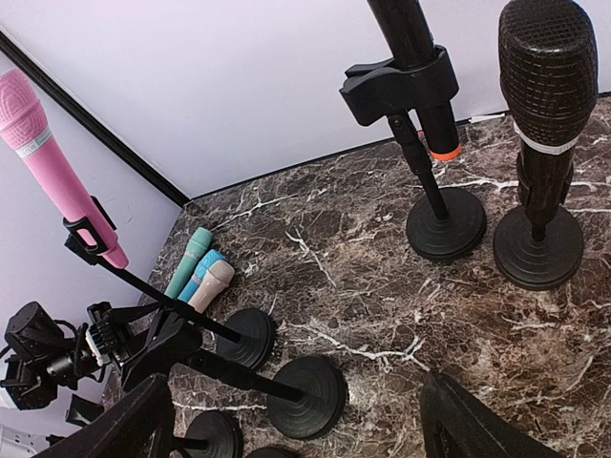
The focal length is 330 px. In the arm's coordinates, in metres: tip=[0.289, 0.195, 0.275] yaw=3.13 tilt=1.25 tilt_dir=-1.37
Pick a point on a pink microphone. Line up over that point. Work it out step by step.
Pink microphone: at (24, 126)
Going straight down, the gripper lands at: (445, 434)
Offset right in the picture ~ -0.170 m
Offset up in the picture ~ 0.162 m
Picture right, in the arm's axes = (cos(yaw), sin(yaw)) = (cos(3.13), sin(3.13)) = (-1.000, 0.012)
Picture up, in the arm's axes = (-sin(yaw), cos(yaw)) = (-0.012, -1.000)
Move = offset right * picture right + offset up * picture up = -0.170 * (-1.000, 0.012) + 0.162 * (-0.012, -1.000) = (0.168, -0.164) m
New position = tip + move = (0.289, 0.195) + (0.168, -0.164) = (0.457, 0.031) m
Length of the move = sqrt(0.168**2 + (-0.164)**2) = 0.235 m
Lined up already (within 0.02 m)? 0.235 >= 0.02, so no
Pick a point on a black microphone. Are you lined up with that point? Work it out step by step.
Black microphone: at (546, 35)
Going straight down, the gripper lands at: (445, 434)
Offset right in the picture ~ 0.121 m
Offset up in the picture ~ 0.071 m
Picture right, in the arm's axes = (cos(yaw), sin(yaw)) = (cos(3.13), sin(3.13)) = (-1.000, 0.012)
Picture up, in the arm's axes = (-sin(yaw), cos(yaw)) = (-0.012, -1.000)
Move = offset right * picture right + offset up * picture up = 0.121 * (-1.000, 0.012) + 0.071 * (-0.012, -1.000) = (-0.122, -0.070) m
New position = tip + move = (0.289, 0.195) + (-0.122, -0.070) = (0.167, 0.125) m
Length of the move = sqrt((-0.122)**2 + (-0.070)**2) = 0.141 m
Lined up (within 0.02 m)? 0.141 >= 0.02, so no
